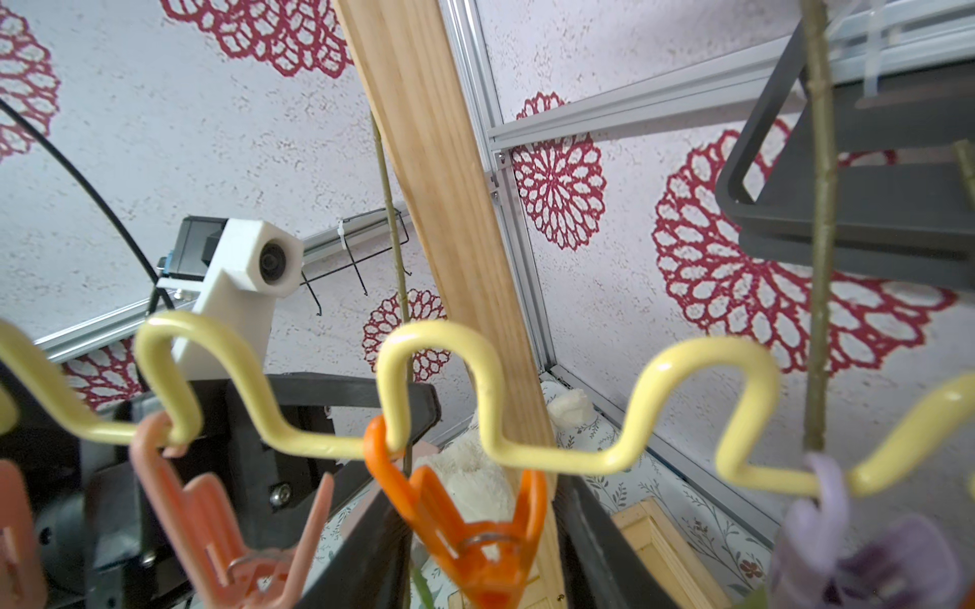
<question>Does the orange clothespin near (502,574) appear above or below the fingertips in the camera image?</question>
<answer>below</answer>
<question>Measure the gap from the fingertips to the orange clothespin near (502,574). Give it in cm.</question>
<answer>1.8 cm</answer>
